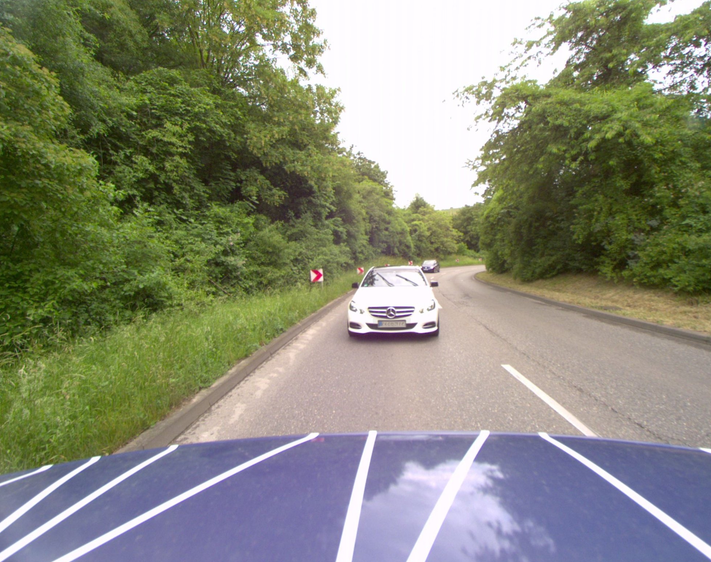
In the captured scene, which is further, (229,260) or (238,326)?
(229,260)

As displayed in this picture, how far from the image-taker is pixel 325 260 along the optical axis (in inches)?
541

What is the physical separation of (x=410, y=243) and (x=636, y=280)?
3674 centimetres

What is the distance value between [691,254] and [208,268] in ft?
42.7

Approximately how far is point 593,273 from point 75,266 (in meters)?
16.2

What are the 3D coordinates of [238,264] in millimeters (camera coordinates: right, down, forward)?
(-3498, -526, 10181)

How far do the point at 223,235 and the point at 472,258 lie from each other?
59621 millimetres

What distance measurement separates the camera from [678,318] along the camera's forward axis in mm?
7352

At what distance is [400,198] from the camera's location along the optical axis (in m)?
48.4

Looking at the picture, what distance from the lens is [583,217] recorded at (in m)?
10.8

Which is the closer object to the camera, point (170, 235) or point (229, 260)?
point (170, 235)

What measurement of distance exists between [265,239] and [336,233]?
38.6 feet

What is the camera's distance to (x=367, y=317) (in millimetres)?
6300

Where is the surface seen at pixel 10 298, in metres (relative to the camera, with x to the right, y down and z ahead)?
(-4.03, 0.19, 4.14)

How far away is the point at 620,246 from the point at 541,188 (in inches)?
313

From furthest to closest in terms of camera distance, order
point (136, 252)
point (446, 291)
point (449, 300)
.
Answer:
point (446, 291), point (449, 300), point (136, 252)

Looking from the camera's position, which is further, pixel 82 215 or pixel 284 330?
pixel 284 330

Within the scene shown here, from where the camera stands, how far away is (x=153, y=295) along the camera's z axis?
21.3ft

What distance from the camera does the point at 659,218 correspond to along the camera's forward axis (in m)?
9.25

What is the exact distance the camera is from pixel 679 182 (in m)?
8.62

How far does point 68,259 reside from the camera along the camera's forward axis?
5.24 metres

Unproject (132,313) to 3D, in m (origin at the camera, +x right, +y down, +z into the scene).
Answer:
(-4.09, 0.59, 6.40)

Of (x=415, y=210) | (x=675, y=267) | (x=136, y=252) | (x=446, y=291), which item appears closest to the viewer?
(x=136, y=252)
